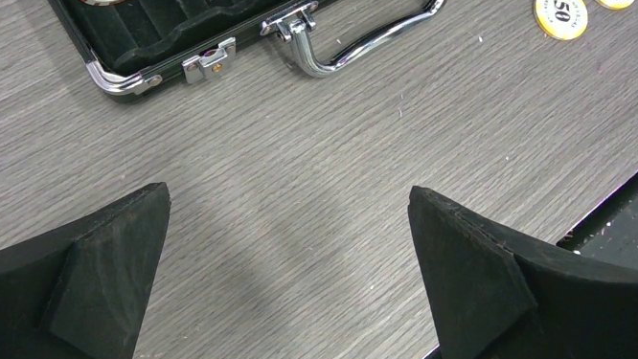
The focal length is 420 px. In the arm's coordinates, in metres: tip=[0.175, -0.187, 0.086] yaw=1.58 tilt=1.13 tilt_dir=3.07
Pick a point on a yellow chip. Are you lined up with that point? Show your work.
Yellow chip: at (561, 11)
Going straight down, the gripper lands at: (264, 212)
Error right in the picture ≈ 0.198 m
Error up in the picture ≈ 0.136 m
Picture right, in the arm's axes = (cos(yaw), sin(yaw)) = (cos(1.58), sin(1.58)) = (-0.009, 1.000)
Picture up, in the arm's axes = (-sin(yaw), cos(yaw)) = (-1.000, -0.009)
Move = error right × picture right + error up × picture up = 0.198 × (-0.009, 1.000) + 0.136 × (-1.000, -0.009) = (-0.138, 0.197) m
New position = tip + move = (0.175, -0.187) + (-0.138, 0.197) = (0.037, 0.010) m
Distance to move = √((-0.138)² + 0.197²) = 0.241 m
Lined up (within 0.02 m)? 0.241 ≥ 0.02, so no
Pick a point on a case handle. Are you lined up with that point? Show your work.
Case handle: at (290, 23)
Going straight down, the gripper lands at: (264, 212)
Error right in the picture ≈ 0.008 m
Error up in the picture ≈ 0.092 m
Picture right, in the arm's axes = (cos(yaw), sin(yaw)) = (cos(1.58), sin(1.58)) = (-0.009, 1.000)
Picture up, in the arm's axes = (-sin(yaw), cos(yaw)) = (-1.000, -0.009)
Move = error right × picture right + error up × picture up = 0.008 × (-0.009, 1.000) + 0.092 × (-1.000, -0.009) = (-0.092, 0.007) m
New position = tip + move = (0.175, -0.187) + (-0.092, 0.007) = (0.083, -0.180) m
Distance to move = √((-0.092)² + 0.007²) = 0.092 m
Lined up (within 0.02 m)? 0.092 ≥ 0.02, so no
